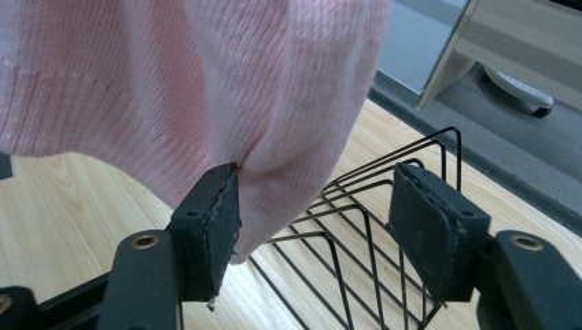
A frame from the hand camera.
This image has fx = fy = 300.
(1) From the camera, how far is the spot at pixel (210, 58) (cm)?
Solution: Close to 9.7 cm.
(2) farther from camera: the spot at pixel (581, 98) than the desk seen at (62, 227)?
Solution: Yes.
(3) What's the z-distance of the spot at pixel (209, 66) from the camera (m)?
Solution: About 0.098 m from the camera.
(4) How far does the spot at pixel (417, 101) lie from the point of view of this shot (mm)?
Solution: 1477 mm.
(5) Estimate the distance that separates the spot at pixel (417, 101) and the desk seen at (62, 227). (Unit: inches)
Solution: Close to 58.9 in.
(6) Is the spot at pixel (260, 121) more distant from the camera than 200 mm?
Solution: No.
